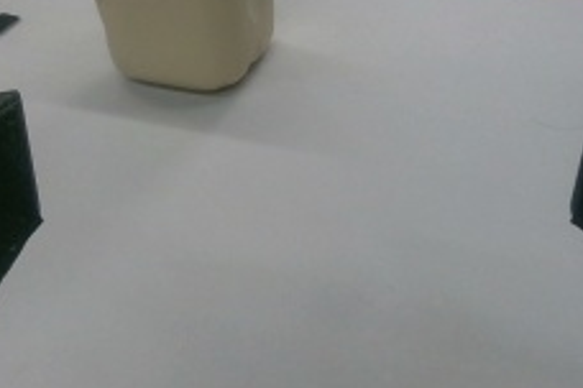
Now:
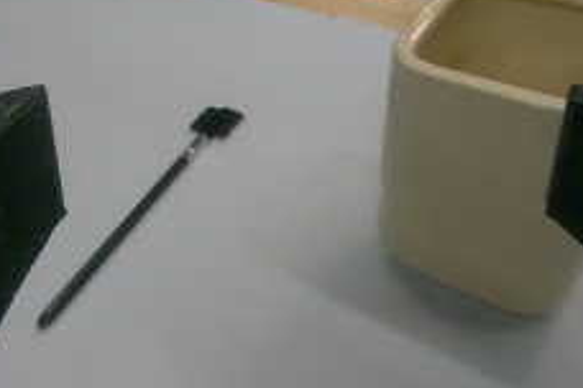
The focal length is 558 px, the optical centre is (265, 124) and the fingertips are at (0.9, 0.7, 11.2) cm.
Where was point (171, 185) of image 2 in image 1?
out of view
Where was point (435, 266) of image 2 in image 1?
[152, 70]
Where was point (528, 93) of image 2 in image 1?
out of view
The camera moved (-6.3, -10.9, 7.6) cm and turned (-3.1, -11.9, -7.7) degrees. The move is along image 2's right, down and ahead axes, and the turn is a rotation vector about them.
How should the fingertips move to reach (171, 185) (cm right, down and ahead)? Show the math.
Match in image 1: out of view, so can't triangulate
Estimated depth: about 29.9 cm
Right of the camera = (x - centre x) * depth / focal length = (171 - 265) * 29.9 / 558 = -5.0 cm
Down from the camera = (y - centre y) * depth / focal length = (185 - 124) * 29.9 / 558 = 3.3 cm
From the fingertips = (right, down, depth) - fingertips = (-5.0, 3.3, 29.9) - (0.9, 0.7, 11.2) = (-5.9, 2.6, 18.7) cm
Between the fingers? no
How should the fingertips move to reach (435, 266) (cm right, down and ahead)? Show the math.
Match in image 1: (152, 70)
Lens distortion: small
Corrected for the turn = (152, 70) rotated by (3.1, 11.9, 7.7) degrees = (279, 34)
Parallax in y = 34 - 266 = -232 px
Pixels from centre = 34 - 124 = -90 px
Depth = (focal length * move down - pixels from centre * move ahead) / parallax = (558 * (-10.9) - (-90) * 7.6) / (-232) = (-6082.2 - (-684)) / (-232) = -5398.2 / (-232) = 23.3 cm
Right of the camera = (x - centre x) * depth / focal length = (435 - 265) * 23.3 / 558 = 7.1 cm
Down from the camera = (y - centre y) * depth / focal length = (266 - 124) * 23.3 / 558 = 5.9 cm
From the fingertips = (right, down, depth) - fingertips = (7.1, 5.9, 23.3) - (0.9, 0.7, 11.2) = (6.2, 5.2, 12.1) cm
Between the fingers? no
